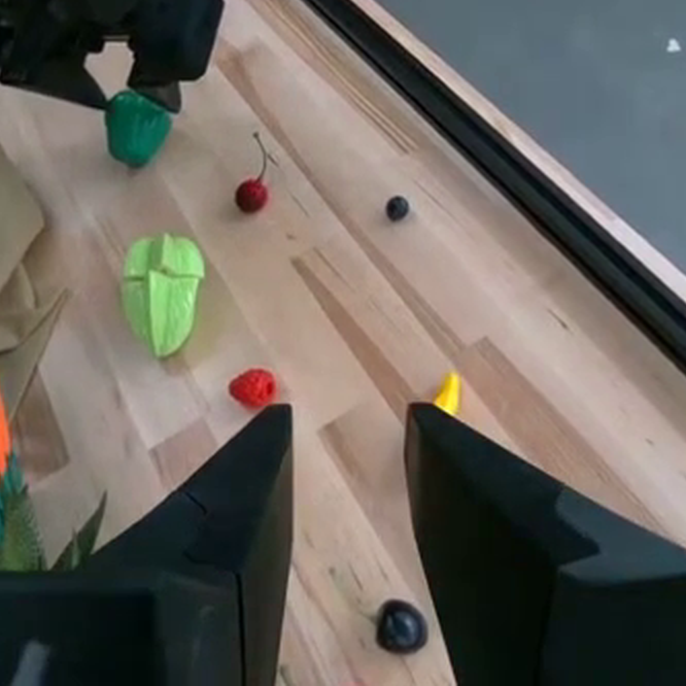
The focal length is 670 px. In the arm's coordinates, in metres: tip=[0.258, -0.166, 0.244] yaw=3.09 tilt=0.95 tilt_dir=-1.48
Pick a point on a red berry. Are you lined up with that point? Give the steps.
Red berry: pixel (254, 384)
Spot straight below the gripper: (416, 634)
Offset right in the picture ≈ -0.080 m
Offset up in the picture ≈ 0.131 m
Picture right, in the arm's axes = (cos(yaw), sin(yaw)) = (cos(3.09), sin(3.09)) = (-0.999, 0.052)
Picture up, in the arm's axes = (-sin(yaw), cos(yaw)) = (-0.052, -0.999)
Move = offset right × picture right + offset up × picture up = -0.080 × (-0.999, 0.052) + 0.131 × (-0.052, -0.999) = (0.073, -0.135) m
Target = tip + move = (0.258, -0.166) + (0.073, -0.135) = (0.331, -0.301) m
Length of the move = √(0.073² + (-0.135)²) = 0.153 m
Lined up (within 0.02 m)? 0.153 ≥ 0.02, so no
